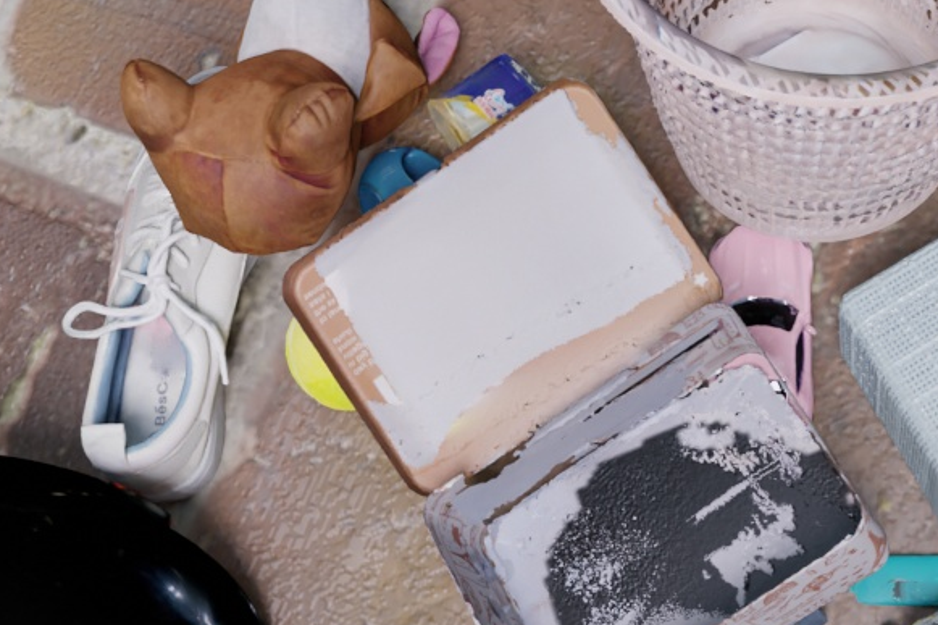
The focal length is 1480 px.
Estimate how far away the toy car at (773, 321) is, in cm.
74.4
